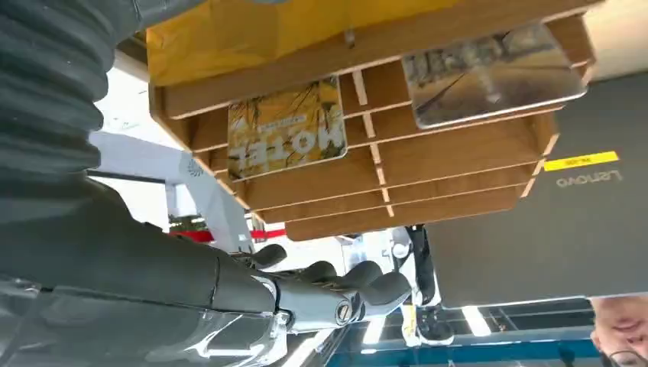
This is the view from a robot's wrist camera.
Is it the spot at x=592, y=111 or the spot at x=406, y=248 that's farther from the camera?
The spot at x=406, y=248
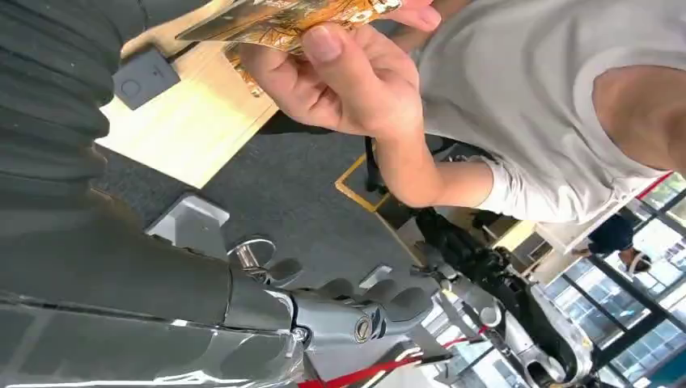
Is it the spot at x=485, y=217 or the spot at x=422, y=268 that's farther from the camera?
The spot at x=485, y=217
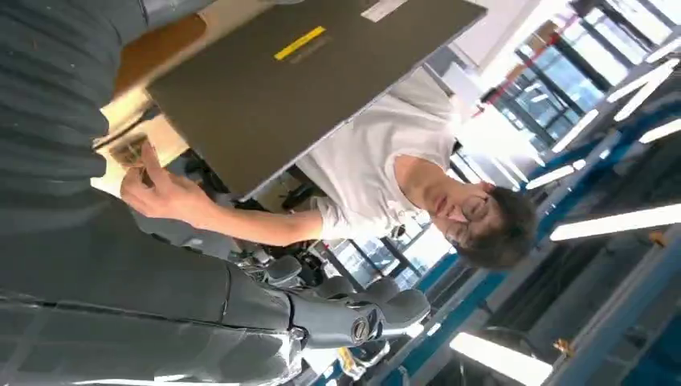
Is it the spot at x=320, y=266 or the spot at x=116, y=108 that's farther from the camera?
The spot at x=320, y=266
